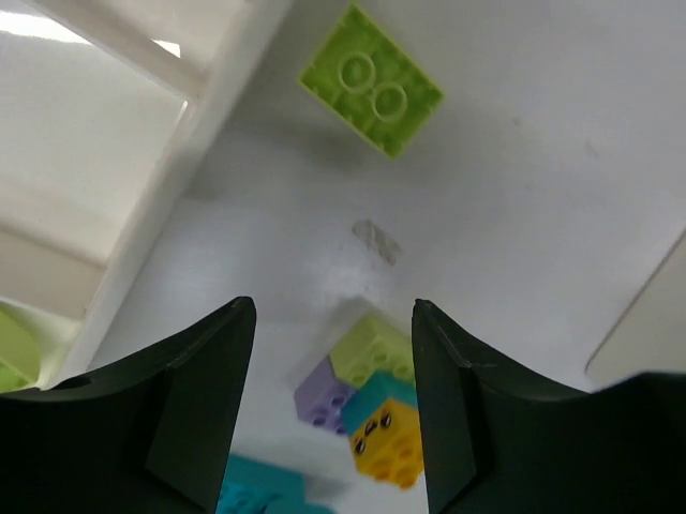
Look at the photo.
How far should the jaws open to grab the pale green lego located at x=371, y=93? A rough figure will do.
3 centimetres
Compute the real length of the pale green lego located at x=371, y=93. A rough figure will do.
5 centimetres
